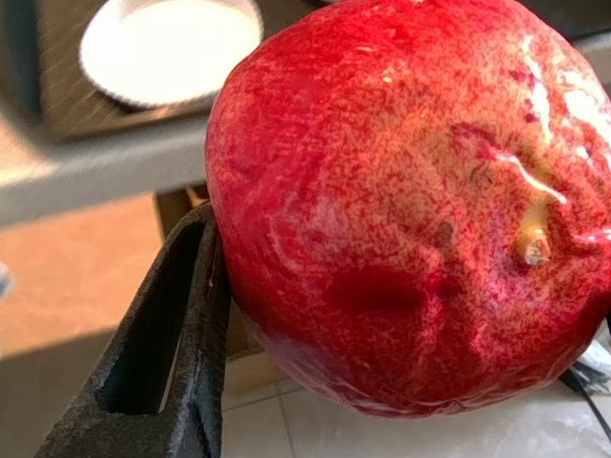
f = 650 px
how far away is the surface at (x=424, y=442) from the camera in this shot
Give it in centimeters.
108.4
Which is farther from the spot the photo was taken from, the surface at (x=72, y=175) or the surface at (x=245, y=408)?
surface at (x=245, y=408)
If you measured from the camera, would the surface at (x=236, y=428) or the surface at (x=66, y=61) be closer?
surface at (x=66, y=61)
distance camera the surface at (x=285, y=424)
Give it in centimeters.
113.5
